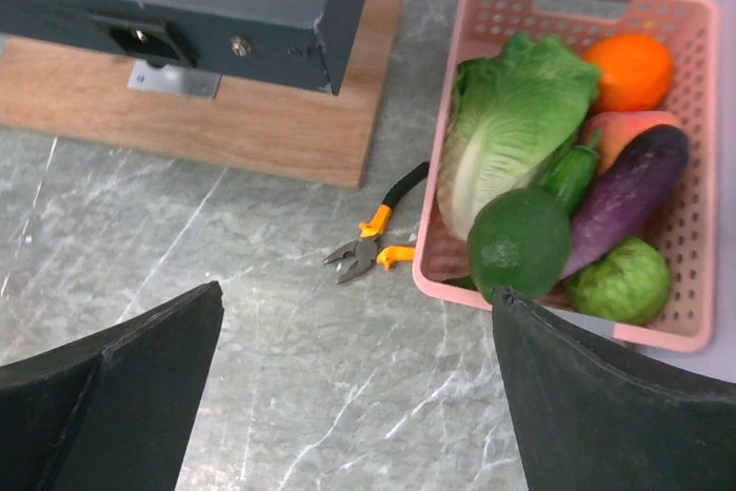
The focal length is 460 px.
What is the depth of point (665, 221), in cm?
37.8
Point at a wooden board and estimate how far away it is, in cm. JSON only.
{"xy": [278, 130], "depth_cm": 45.9}
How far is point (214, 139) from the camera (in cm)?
46.3
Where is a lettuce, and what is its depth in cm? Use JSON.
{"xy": [525, 91], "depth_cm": 34.0}
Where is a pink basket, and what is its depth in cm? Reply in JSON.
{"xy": [671, 14], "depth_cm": 38.9}
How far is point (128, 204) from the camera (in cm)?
47.0
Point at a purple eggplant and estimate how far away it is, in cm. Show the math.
Position in the image: (634, 188)
Endpoints: (596, 182), (644, 222)
Apparent size = sqrt((644 - 596)^2 + (222 - 182)^2) = 62 px
Actual size: about 4.3 cm
Distance from the camera = focal length * actual size / apparent size = 460 * 4.3 / 62 = 31.9 cm
